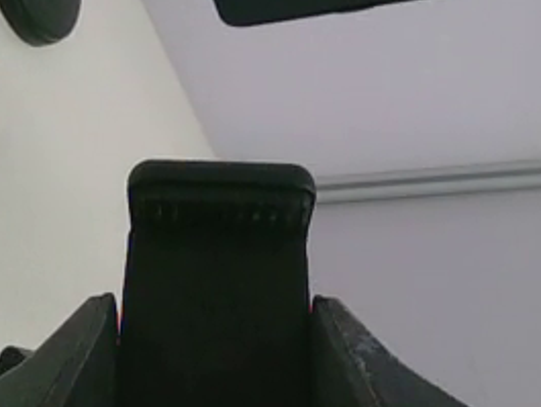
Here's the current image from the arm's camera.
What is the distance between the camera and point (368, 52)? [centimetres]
79.9 centimetres.
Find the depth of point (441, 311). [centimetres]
94.5 centimetres.
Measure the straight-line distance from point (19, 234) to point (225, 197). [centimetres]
33.5 centimetres.
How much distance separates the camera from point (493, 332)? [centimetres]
92.3 centimetres.
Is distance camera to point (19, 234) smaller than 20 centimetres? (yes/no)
No.
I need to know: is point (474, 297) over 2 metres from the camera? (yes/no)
No.
